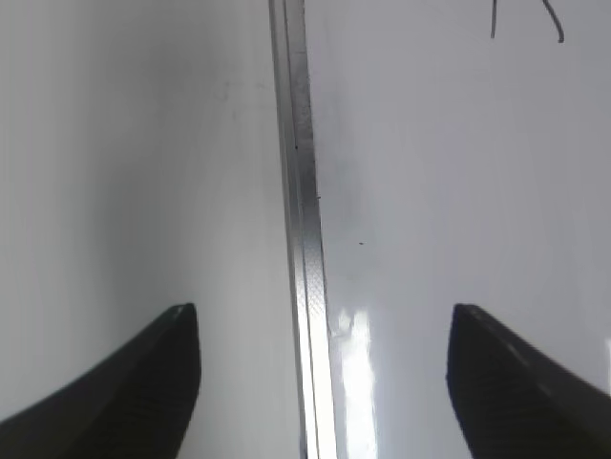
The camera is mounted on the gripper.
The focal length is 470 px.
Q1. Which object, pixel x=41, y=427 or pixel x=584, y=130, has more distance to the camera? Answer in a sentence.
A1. Between pixel x=584, y=130 and pixel x=41, y=427, the one that lies farther from the camera is pixel x=584, y=130.

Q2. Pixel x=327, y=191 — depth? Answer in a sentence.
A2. The distance from the camera to pixel x=327, y=191 comes out to 273 mm.

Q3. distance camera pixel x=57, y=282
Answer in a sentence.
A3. By my estimate, pixel x=57, y=282 is 269 mm from the camera.

